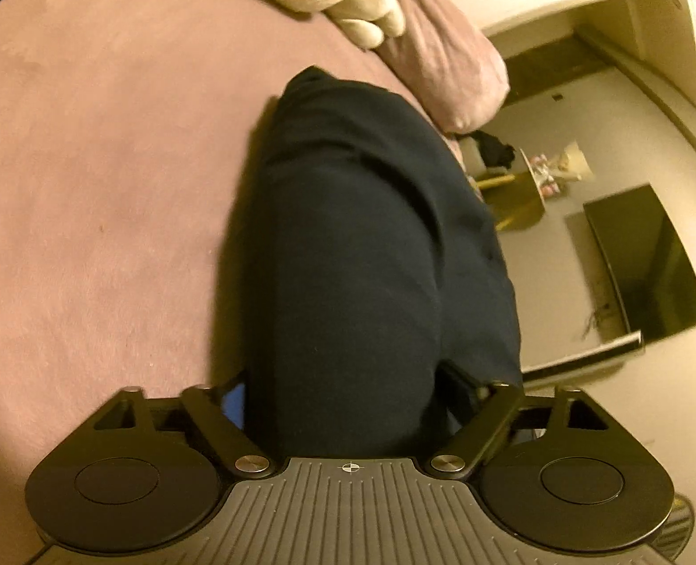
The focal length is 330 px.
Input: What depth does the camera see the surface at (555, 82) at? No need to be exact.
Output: 7 ft
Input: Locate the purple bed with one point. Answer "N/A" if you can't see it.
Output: (105, 194)
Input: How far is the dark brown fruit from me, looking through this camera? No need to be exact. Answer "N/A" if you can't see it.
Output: N/A
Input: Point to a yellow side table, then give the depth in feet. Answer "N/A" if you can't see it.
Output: (517, 203), 7 ft
